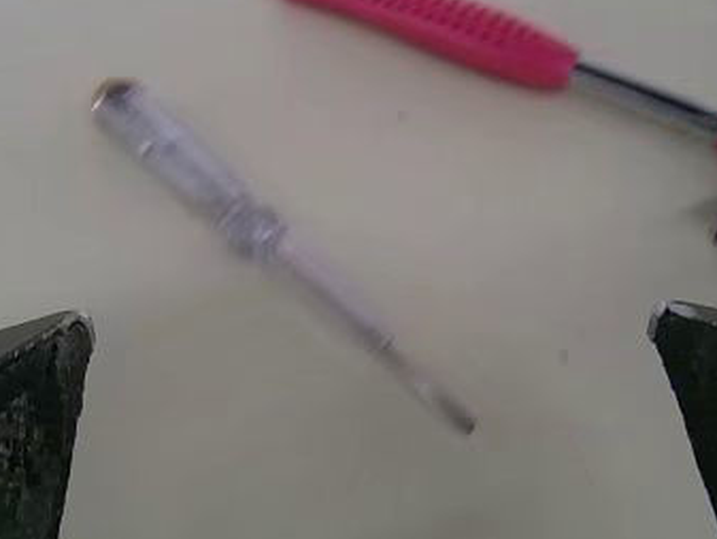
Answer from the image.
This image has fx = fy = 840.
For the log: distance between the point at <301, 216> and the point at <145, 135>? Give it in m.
0.041 m
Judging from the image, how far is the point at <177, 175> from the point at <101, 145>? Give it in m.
0.020 m
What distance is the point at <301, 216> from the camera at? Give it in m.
0.184 m
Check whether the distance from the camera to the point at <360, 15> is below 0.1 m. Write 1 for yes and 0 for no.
0
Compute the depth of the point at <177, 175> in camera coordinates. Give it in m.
0.185 m
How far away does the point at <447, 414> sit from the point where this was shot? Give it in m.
0.150 m
